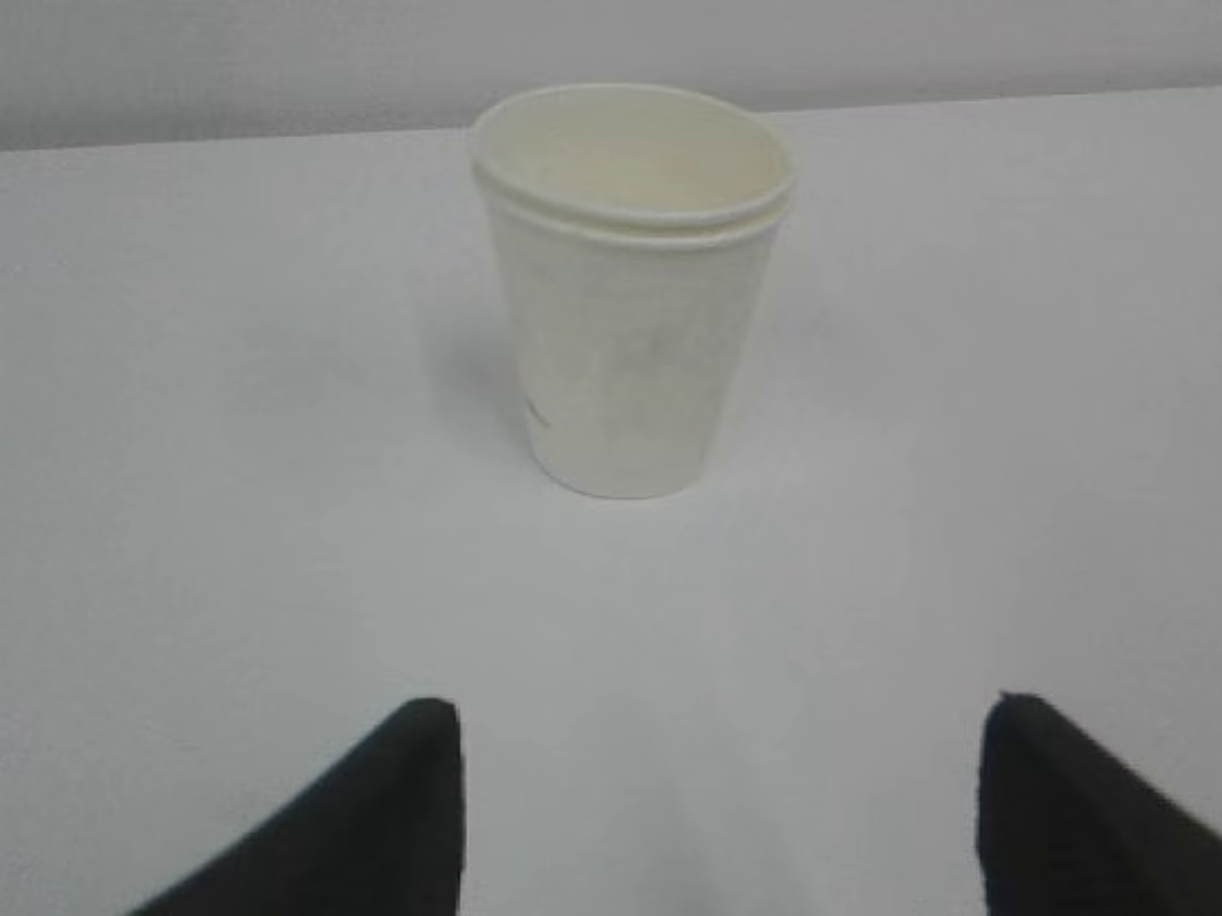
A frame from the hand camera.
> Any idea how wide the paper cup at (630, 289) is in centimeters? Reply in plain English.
Approximately 6.2 centimetres.
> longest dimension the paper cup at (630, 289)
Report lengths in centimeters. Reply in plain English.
10.7 centimetres.
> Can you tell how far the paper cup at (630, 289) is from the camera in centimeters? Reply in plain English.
Looks like 24.3 centimetres.
